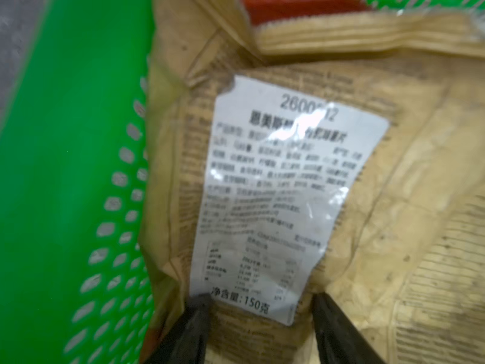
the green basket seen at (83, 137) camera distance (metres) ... 0.056
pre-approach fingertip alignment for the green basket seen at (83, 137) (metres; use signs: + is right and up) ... -0.050, 0.074
